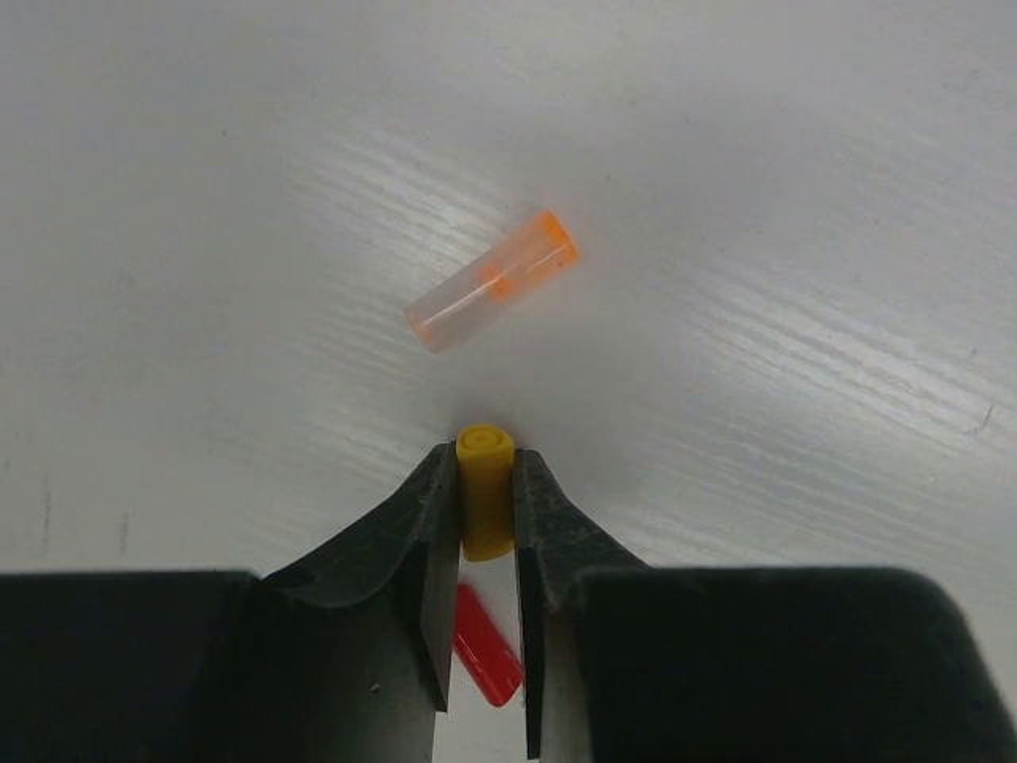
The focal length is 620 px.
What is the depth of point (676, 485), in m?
0.150
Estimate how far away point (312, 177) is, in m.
0.137
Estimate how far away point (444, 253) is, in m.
0.140
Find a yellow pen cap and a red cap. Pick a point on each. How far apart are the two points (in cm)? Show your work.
Yellow pen cap: pixel (485, 506), depth ≈ 13.6 cm
Red cap: pixel (485, 644), depth ≈ 16.0 cm
Offset in the image plane ≈ 4.0 cm
Depth offset = 16.0 - 13.6 = 2.4 cm
Straight-line distance = √(offset in the image plane² + depth offset²) = √(4.0² + 2.4²) = 4.7 cm
